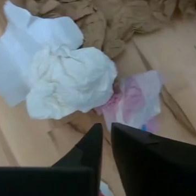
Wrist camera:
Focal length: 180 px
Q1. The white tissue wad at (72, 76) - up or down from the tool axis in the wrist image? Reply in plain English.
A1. Up, in the image.

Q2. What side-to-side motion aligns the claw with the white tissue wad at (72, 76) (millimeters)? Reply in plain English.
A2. 22 millimetres left, approximately.

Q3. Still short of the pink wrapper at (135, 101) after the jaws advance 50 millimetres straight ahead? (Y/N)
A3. N

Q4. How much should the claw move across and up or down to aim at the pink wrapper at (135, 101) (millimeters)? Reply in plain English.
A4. 26 millimetres right and 6 millimetres up, then it's aligned.

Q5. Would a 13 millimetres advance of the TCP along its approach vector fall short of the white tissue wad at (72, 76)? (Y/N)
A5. Y

